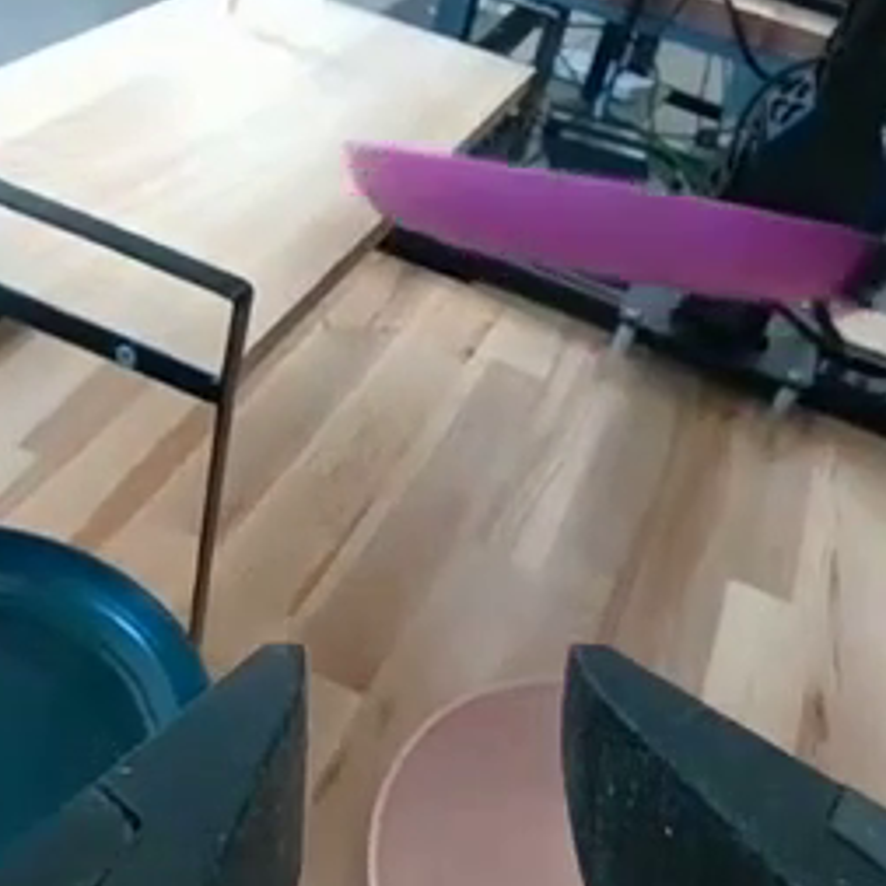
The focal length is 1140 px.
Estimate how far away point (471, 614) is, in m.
0.521
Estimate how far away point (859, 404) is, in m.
0.719
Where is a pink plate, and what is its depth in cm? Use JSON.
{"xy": [607, 229], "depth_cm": 35.1}
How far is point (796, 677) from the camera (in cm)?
53.2
